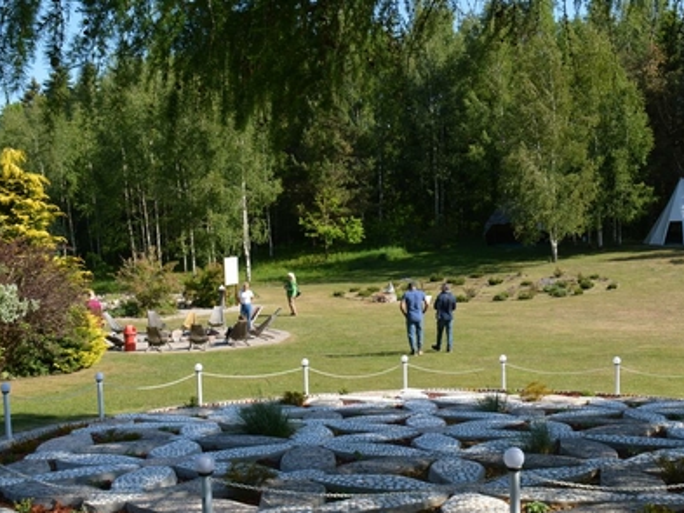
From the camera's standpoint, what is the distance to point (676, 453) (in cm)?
886

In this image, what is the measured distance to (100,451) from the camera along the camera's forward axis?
10.1 m

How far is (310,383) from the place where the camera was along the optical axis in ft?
52.8

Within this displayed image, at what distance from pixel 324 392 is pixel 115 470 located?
21.4 ft

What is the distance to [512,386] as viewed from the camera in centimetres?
1517

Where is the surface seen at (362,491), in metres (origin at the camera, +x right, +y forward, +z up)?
(0.19, 8.02, -2.10)

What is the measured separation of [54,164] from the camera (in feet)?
174

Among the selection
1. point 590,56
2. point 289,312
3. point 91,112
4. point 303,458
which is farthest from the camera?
point 289,312

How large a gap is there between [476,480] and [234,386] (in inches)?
331

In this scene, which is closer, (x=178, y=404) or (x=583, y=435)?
(x=583, y=435)

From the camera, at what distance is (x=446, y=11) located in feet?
22.3

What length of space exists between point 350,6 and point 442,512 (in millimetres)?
4053

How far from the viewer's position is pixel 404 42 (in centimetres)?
678

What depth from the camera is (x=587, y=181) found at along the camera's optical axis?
44.3 metres

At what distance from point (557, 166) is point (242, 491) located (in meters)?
38.4

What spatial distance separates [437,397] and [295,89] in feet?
25.9

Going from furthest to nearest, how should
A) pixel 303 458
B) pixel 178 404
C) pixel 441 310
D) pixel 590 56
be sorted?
pixel 441 310
pixel 178 404
pixel 303 458
pixel 590 56

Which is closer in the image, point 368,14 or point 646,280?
point 368,14

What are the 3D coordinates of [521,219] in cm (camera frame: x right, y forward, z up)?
(911, 4497, 186)

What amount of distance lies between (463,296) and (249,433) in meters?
26.2

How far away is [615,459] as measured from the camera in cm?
872

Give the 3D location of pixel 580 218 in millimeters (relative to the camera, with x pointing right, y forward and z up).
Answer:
(11958, 44080, 1926)

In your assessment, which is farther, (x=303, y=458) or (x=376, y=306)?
(x=376, y=306)
